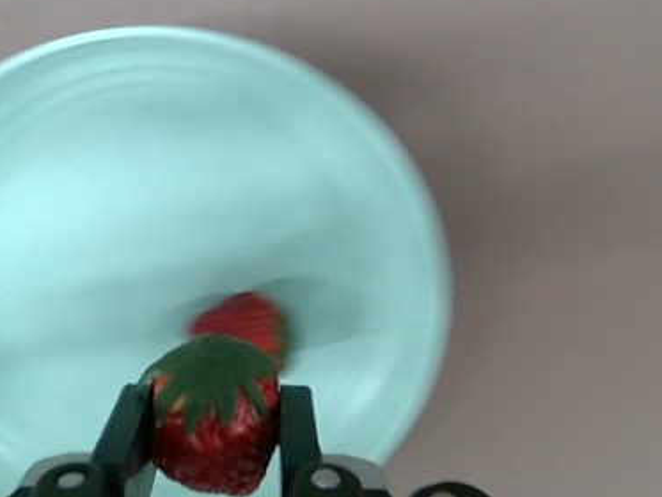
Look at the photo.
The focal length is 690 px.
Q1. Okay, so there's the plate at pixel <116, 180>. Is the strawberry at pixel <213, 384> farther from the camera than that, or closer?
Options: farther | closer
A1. closer

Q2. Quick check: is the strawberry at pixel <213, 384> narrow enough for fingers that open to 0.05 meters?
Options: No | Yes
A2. Yes

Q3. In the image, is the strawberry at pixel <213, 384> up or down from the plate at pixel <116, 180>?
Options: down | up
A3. down

